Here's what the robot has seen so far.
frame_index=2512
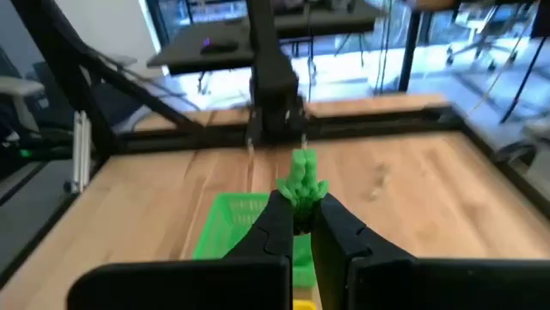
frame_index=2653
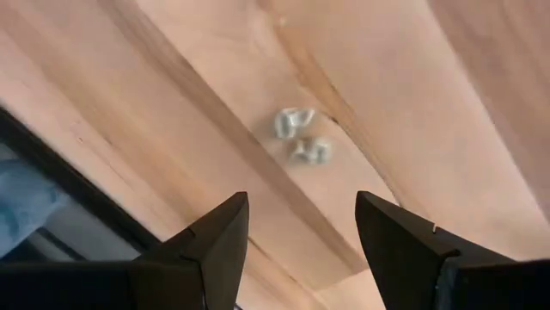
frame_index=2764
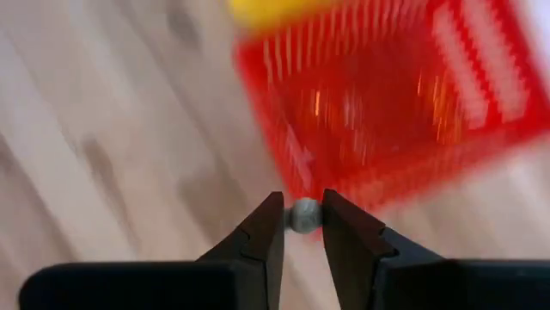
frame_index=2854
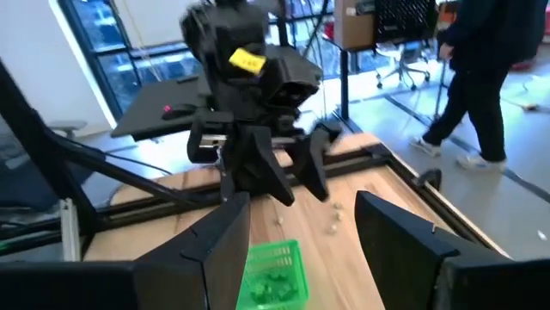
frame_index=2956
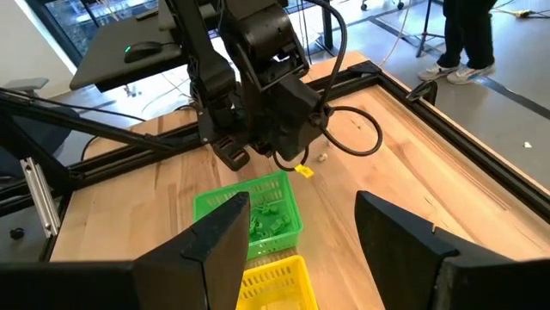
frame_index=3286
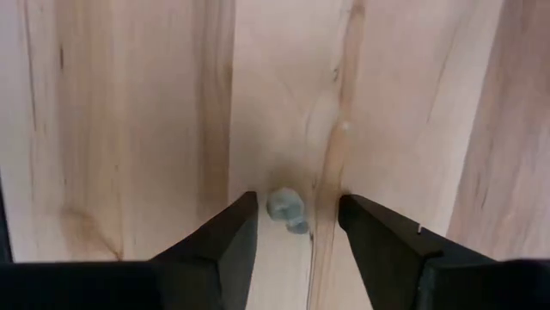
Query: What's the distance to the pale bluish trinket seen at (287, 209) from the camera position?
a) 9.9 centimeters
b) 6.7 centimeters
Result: a)
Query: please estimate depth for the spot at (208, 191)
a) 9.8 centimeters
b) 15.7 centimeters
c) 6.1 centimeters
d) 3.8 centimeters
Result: a)
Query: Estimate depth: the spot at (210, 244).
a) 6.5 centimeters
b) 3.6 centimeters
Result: a)
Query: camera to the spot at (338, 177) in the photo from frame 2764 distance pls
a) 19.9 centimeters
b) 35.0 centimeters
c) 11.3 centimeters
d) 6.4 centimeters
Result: a)
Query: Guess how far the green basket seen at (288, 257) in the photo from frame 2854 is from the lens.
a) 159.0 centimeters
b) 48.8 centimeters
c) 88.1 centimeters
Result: b)
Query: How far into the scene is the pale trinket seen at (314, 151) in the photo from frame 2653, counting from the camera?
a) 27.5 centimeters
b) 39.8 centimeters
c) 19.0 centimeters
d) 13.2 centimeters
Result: d)
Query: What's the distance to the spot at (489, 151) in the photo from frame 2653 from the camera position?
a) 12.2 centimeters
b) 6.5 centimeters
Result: a)
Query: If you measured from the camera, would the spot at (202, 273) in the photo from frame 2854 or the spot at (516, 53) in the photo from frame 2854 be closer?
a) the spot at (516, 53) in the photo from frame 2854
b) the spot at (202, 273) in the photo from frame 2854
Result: b)
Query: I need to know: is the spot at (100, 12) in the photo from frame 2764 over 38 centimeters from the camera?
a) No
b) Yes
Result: a)
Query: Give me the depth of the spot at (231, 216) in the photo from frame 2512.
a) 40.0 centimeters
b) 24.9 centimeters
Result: a)
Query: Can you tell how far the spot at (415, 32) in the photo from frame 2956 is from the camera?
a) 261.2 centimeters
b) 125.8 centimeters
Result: a)
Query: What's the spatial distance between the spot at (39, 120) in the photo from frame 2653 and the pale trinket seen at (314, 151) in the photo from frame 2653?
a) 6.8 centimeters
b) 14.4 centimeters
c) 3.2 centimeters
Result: b)
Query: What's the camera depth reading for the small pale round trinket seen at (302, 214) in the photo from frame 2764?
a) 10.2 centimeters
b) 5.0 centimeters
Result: a)
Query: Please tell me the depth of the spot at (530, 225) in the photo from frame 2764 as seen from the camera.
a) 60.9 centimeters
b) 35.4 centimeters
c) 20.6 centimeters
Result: c)
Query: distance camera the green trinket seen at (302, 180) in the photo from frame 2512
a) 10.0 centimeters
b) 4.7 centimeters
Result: a)
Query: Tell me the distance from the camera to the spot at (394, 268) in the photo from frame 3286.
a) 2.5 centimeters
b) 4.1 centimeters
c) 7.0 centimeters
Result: c)
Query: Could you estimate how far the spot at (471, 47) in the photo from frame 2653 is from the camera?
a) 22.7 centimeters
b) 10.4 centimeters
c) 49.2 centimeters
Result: b)
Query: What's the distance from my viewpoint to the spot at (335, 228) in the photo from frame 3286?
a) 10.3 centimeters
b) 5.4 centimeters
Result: a)
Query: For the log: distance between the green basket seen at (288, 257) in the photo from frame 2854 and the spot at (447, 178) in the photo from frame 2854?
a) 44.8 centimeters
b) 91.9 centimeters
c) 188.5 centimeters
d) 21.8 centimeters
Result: c)
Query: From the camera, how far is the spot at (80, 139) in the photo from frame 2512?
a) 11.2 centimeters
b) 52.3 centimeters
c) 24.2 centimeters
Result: b)
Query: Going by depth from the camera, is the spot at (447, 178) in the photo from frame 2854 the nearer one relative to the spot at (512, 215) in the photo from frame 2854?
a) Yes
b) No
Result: b)
